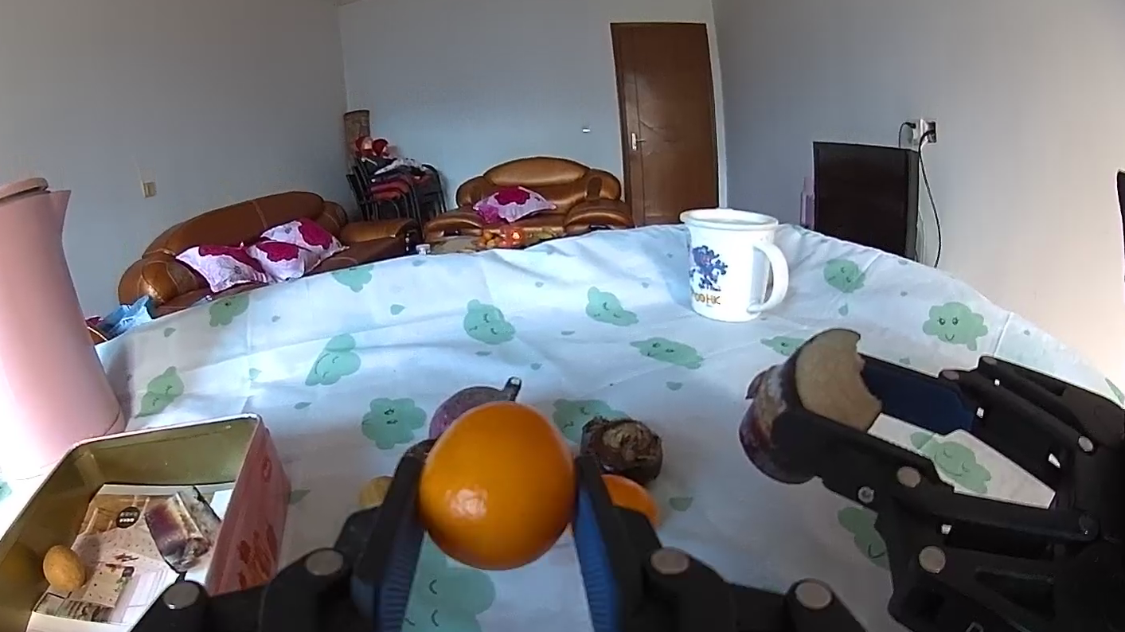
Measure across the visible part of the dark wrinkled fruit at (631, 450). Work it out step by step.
Real size ~ 4.4 cm
Edge pixels: (582, 433), (663, 461)
Size in the image = sqrt((663 - 582)**2 + (461 - 433)**2) = 86 px
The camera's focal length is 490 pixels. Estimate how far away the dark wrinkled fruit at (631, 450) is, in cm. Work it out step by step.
Distance from the camera = focal length * real size / size in the image = 490 * 4.4 / 86 = 25.1 cm
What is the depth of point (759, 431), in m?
0.14
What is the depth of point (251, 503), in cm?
19.0
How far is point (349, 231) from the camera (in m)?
3.46
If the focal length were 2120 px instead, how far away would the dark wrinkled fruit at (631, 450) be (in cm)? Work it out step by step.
Distance from the camera = focal length * real size / size in the image = 2120 * 4.4 / 86 = 108.5 cm
